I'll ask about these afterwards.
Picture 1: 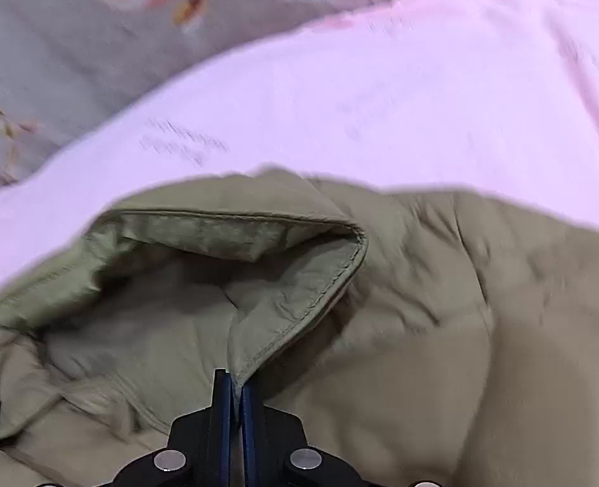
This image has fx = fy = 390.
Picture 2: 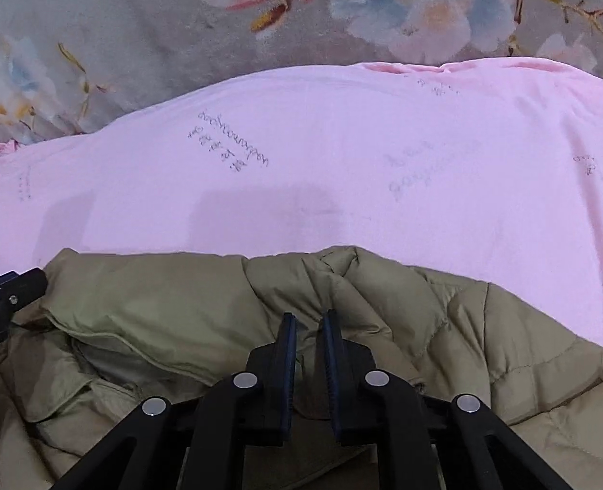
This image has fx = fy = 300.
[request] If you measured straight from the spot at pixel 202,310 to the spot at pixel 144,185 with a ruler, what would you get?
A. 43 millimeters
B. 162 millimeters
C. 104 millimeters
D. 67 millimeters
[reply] B.
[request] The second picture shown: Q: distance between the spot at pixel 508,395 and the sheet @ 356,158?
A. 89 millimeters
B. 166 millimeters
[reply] B.
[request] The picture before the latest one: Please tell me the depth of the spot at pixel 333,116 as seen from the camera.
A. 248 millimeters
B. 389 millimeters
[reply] A.
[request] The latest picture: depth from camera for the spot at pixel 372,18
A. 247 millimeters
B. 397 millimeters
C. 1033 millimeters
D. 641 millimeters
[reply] A.
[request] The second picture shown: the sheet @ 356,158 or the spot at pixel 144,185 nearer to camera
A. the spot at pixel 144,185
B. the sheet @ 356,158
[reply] B.
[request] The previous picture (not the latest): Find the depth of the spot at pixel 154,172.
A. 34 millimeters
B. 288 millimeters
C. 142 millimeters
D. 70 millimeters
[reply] B.
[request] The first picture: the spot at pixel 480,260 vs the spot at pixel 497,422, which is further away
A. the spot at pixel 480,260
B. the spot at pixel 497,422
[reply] A.
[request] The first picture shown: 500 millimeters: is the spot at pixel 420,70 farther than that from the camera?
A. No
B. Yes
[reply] A.
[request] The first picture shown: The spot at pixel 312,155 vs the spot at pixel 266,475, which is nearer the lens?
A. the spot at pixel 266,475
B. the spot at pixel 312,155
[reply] A.
